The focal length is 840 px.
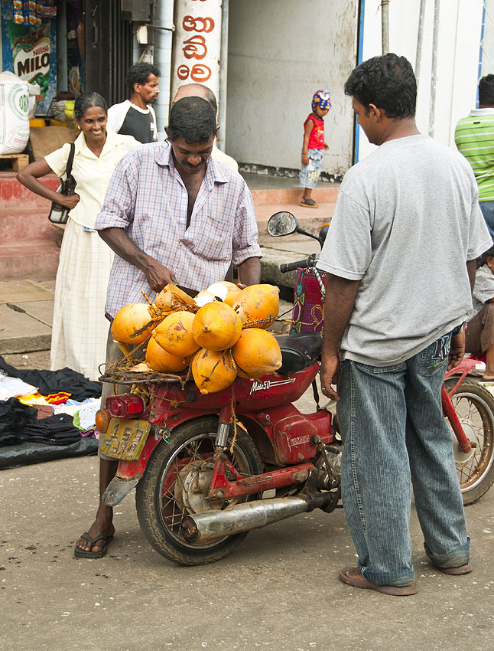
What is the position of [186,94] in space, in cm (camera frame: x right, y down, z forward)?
(-32, -123, 446)

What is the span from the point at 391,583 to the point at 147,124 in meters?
4.59

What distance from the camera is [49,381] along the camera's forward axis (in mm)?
5719

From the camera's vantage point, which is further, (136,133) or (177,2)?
(177,2)

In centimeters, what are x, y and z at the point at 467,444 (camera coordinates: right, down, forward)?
(109, 59, 415)

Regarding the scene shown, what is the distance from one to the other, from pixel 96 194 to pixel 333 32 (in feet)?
19.9

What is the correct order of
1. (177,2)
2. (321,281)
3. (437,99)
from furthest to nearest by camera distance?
1. (437,99)
2. (177,2)
3. (321,281)

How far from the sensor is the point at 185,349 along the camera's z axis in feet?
10.5

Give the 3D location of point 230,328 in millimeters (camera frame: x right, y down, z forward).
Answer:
(-61, 13, 3113)

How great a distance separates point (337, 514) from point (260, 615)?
1.10m

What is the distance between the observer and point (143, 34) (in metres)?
7.91

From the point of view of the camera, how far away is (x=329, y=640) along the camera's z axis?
9.78ft

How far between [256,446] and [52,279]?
16.6 ft

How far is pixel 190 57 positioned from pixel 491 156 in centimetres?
358

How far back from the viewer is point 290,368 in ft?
11.5

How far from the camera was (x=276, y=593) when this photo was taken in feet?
10.9

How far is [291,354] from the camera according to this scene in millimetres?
3486

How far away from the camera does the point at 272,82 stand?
12.0m

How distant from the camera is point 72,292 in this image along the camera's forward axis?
6008 millimetres

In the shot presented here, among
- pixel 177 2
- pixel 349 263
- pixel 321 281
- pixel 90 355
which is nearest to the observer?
pixel 349 263

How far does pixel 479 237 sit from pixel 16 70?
8.36m

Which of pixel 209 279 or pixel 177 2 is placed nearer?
pixel 209 279

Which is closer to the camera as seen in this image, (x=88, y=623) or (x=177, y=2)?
(x=88, y=623)
